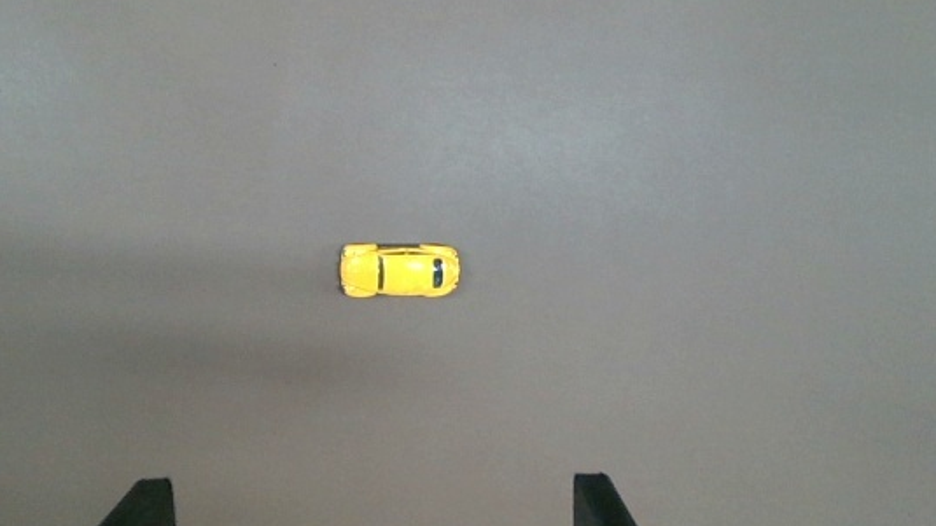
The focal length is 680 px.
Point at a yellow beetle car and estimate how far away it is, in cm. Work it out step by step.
Position in the image: (373, 269)
Opposite edges: (340, 269), (459, 269)
Apparent size = 459 − 340 = 119 px
Physical size ≈ 10.7 cm
Depth = focal length × physical size / apparent size = 680 × 10.7 / 119 = 61.1 cm
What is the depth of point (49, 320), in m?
0.627
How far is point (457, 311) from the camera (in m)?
0.634
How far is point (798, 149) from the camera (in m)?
0.627
